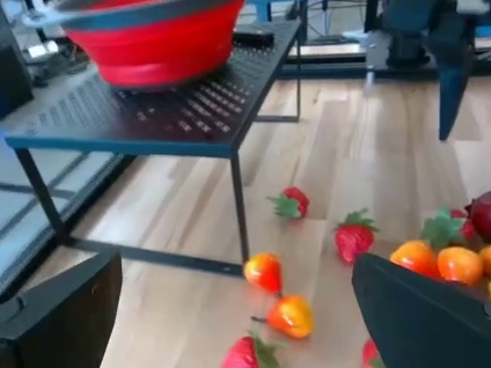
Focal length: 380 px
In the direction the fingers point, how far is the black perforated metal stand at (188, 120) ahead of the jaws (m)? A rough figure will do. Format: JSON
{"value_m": 0.21}

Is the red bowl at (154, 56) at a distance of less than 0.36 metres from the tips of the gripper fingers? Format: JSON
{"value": true}

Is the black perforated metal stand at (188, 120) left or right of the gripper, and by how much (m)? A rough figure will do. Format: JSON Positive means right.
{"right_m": -0.03}

